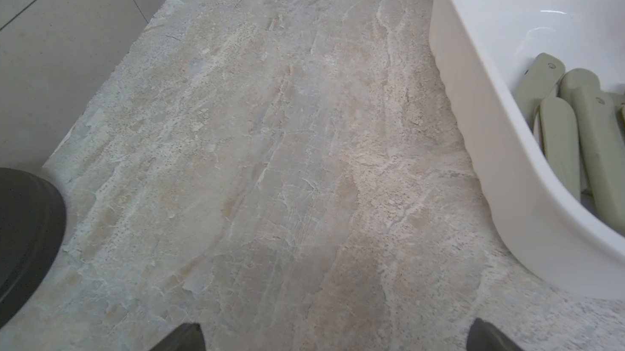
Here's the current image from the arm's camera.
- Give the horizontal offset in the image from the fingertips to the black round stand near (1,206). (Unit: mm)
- Around 193 millimeters to the left.
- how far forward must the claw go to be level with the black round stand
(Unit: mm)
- It's 74 millimeters.
